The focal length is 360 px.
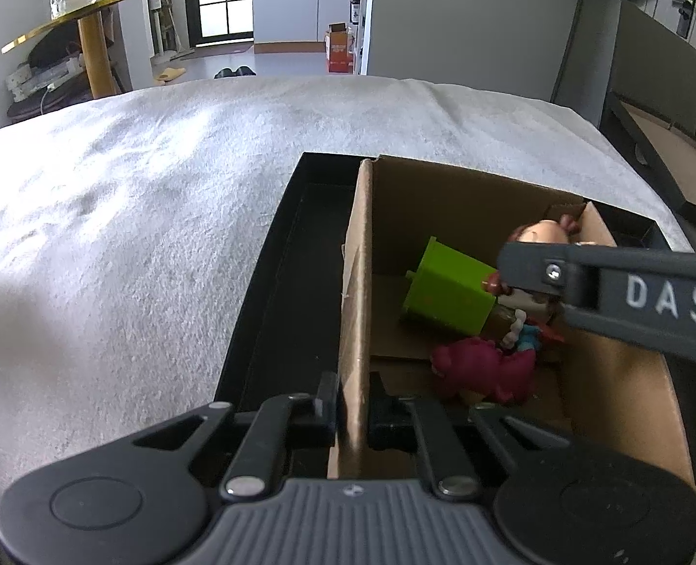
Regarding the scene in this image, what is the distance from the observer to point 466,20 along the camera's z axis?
1.081m

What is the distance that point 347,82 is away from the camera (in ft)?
1.764

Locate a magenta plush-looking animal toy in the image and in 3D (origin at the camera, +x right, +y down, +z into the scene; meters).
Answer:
(483, 369), at (0.067, 0.043, 0.167)

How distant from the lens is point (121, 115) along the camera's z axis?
47.4 centimetres

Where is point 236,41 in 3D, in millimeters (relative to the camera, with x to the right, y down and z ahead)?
(-885, -1918, 2312)

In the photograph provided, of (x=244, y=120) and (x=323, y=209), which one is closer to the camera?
(x=323, y=209)

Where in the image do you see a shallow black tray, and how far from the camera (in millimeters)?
(277, 281), 233 millimeters

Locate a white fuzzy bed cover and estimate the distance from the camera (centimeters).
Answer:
(136, 242), 26.2 centimeters

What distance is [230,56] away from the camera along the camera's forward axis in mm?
2093

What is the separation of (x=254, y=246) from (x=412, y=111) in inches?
13.48

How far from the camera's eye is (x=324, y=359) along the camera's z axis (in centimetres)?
20.1

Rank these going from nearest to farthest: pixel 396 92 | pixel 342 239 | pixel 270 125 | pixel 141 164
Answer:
pixel 342 239 → pixel 141 164 → pixel 270 125 → pixel 396 92

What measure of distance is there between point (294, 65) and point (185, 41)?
1.259 metres

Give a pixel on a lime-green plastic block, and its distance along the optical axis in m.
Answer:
(449,288), 0.180 m

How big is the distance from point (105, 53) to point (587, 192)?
1.106m

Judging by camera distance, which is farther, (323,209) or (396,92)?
(396,92)

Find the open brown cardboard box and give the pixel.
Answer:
(356,281)

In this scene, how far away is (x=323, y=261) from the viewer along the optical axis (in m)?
0.249

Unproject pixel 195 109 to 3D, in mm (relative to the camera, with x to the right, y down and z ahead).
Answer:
(-232, -265, 473)

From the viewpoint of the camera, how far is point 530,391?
0.167m

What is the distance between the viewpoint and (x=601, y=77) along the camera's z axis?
0.970 meters

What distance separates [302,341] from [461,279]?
96 millimetres
